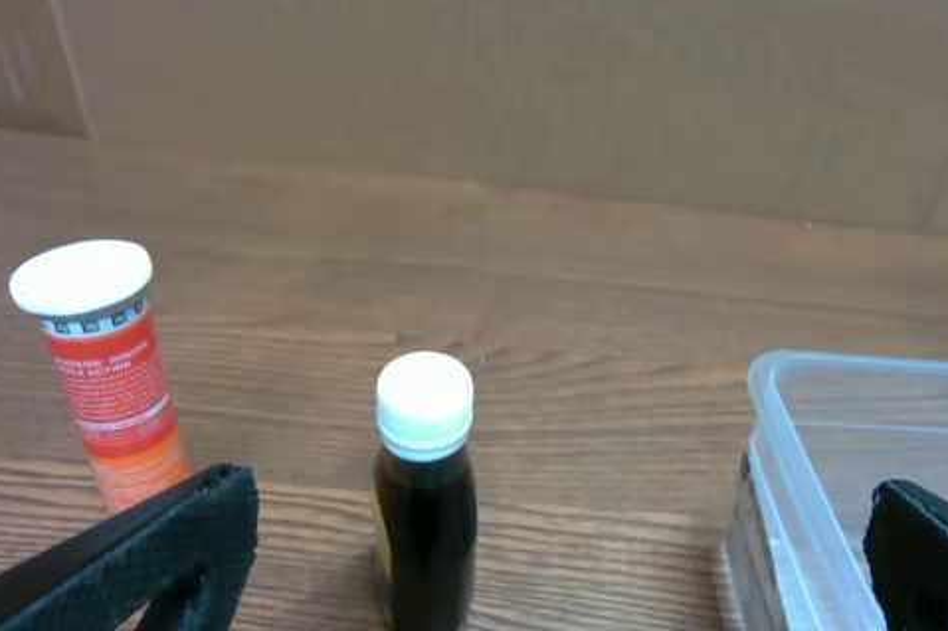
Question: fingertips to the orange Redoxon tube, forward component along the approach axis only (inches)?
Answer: approximately 3.4 inches

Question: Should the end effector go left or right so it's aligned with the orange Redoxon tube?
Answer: left

